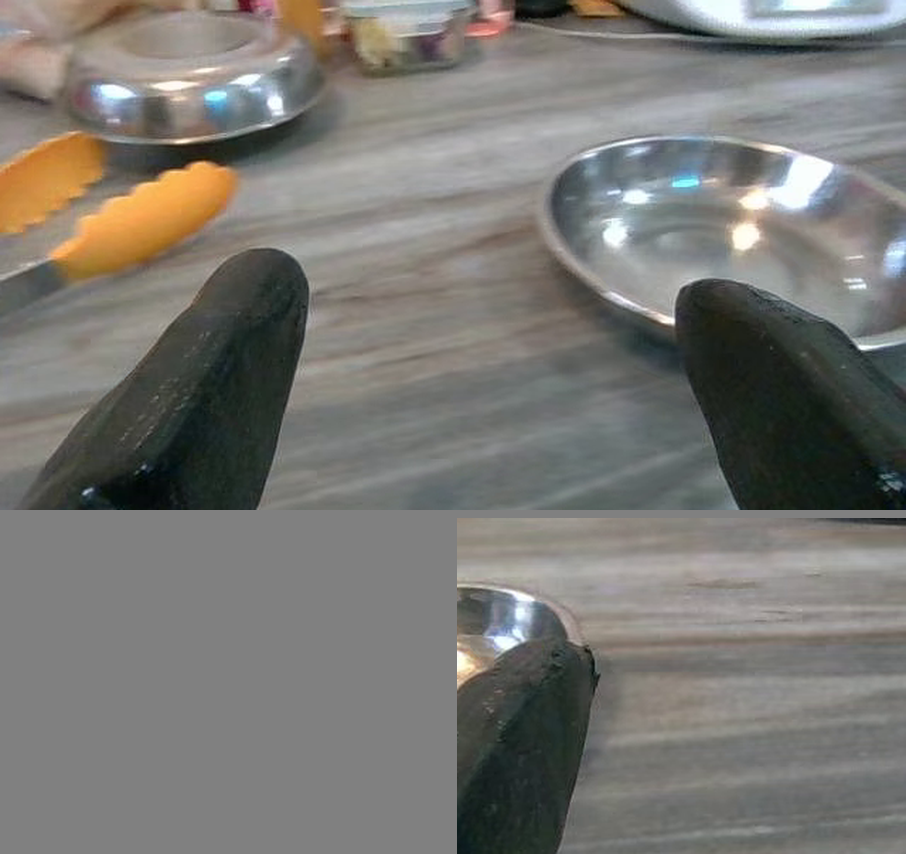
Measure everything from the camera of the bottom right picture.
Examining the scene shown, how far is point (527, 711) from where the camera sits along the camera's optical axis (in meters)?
0.08

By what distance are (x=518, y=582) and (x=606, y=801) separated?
0.22 metres

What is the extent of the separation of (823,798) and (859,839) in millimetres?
22

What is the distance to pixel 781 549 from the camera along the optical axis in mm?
430

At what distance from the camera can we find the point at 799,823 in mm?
209

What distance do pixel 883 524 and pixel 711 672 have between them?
10.15 inches

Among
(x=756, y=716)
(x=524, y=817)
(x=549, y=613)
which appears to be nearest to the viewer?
(x=524, y=817)

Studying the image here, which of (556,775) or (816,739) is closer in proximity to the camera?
(556,775)

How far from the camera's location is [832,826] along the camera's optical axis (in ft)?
0.68

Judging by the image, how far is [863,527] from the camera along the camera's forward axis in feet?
1.51

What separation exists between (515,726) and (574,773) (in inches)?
0.96

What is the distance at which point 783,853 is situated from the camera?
0.652ft

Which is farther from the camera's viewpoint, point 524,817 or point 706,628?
point 706,628

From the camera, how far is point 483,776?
6.8 centimetres

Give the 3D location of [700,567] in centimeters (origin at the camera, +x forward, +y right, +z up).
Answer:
(40.9, 1.4, 8.1)

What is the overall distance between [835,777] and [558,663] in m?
0.16

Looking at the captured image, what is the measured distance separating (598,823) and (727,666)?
111 millimetres

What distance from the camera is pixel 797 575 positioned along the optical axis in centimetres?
39.2

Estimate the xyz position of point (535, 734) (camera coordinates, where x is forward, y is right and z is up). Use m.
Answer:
(0.080, -0.018, -0.006)

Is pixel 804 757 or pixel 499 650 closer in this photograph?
pixel 804 757

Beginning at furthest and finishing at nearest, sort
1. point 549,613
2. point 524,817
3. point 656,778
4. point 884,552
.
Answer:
point 884,552, point 549,613, point 656,778, point 524,817

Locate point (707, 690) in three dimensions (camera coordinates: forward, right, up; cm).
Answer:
(28.2, 1.3, -0.2)

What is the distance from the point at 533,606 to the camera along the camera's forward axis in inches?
11.90
